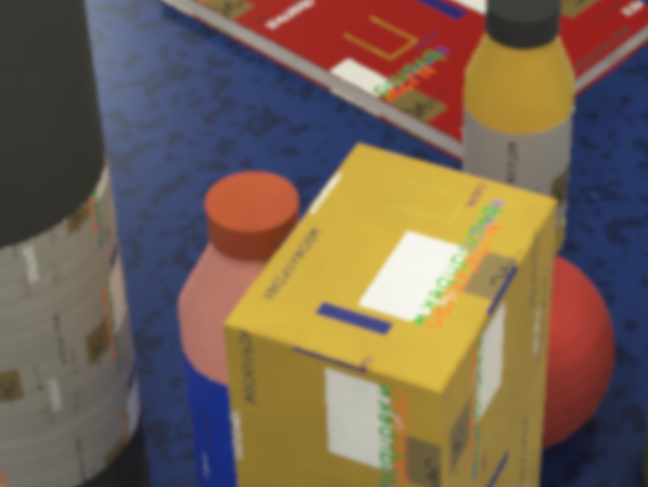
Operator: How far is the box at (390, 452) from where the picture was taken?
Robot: Around 53.0 cm.
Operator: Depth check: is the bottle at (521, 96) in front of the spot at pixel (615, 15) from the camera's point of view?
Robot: Yes.
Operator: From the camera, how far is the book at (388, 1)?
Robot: Around 94.6 cm.
